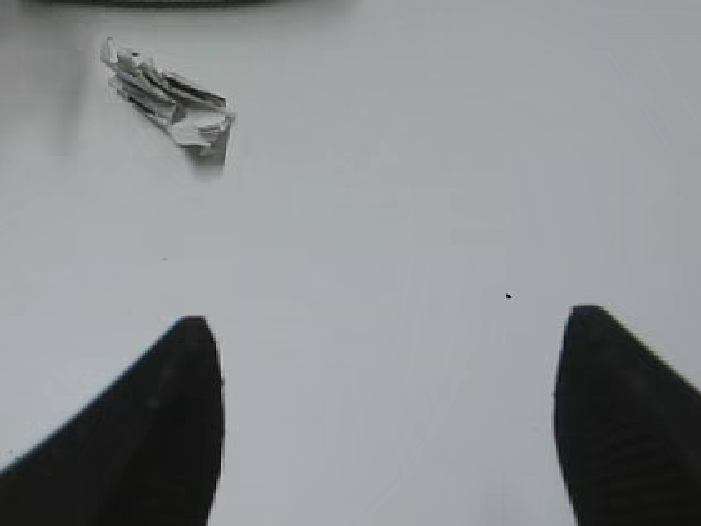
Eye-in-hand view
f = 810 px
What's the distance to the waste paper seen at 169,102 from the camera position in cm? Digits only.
43.8

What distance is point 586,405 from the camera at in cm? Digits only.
10.6

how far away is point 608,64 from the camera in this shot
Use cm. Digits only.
46.1

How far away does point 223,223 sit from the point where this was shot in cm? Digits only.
40.6

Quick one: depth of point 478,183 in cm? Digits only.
41.5

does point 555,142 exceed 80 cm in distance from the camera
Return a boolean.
false

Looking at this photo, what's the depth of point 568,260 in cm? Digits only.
38.8

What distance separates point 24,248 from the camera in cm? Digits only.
40.2

